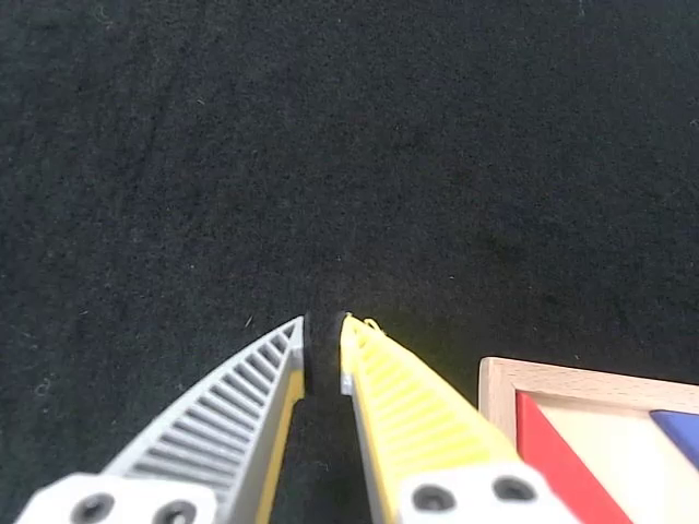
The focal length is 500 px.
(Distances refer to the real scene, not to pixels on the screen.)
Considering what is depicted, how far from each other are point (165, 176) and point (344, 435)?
11.7 centimetres

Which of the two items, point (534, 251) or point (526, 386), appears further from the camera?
point (534, 251)

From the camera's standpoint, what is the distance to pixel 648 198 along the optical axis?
0.218 m

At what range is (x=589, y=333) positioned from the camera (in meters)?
0.191

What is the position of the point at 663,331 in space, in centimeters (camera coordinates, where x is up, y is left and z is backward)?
(-2.9, -12.7, -19.5)

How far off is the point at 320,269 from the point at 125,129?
0.097m

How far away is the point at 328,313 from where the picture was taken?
180mm

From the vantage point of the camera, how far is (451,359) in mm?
180

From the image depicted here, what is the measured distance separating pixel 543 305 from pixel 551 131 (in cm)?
8.4

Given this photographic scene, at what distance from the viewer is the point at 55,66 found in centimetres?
20.6

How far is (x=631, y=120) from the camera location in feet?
0.769

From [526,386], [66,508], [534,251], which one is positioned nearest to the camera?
[66,508]

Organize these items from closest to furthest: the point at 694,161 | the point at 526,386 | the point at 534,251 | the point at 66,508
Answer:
the point at 66,508
the point at 526,386
the point at 534,251
the point at 694,161

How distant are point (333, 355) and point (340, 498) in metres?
0.045

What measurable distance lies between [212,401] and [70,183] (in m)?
0.128

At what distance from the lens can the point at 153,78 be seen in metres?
0.209

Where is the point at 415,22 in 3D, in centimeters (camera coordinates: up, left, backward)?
(11.3, -3.7, -24.0)

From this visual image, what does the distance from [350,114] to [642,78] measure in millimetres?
151

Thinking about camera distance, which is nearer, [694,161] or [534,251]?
[534,251]

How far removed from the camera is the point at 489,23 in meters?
0.247

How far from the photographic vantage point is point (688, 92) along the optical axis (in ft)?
0.810

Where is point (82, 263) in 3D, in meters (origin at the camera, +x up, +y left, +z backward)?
(-0.003, 0.090, -0.176)
